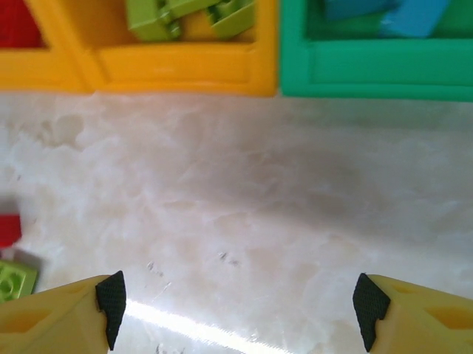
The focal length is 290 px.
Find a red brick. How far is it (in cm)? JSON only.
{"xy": [9, 229], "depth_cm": 21.6}
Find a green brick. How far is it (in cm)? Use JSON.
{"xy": [15, 280], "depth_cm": 20.9}
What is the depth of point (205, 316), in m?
0.19
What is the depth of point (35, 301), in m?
0.07
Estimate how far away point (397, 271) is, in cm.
16.5
